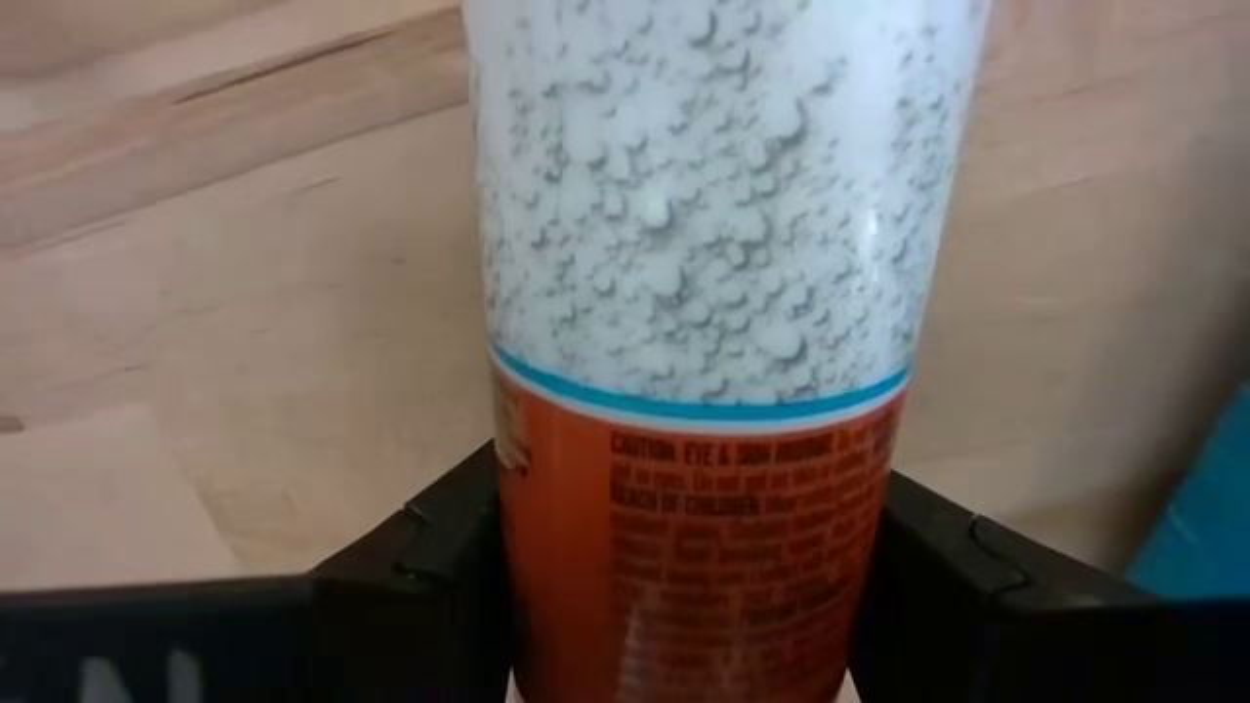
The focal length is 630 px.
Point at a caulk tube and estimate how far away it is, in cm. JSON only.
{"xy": [717, 135], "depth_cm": 5.0}
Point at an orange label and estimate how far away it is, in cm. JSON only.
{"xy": [688, 534], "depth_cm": 6.1}
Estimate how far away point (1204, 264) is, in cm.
7.8
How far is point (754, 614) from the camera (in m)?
0.06
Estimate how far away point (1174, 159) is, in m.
0.07
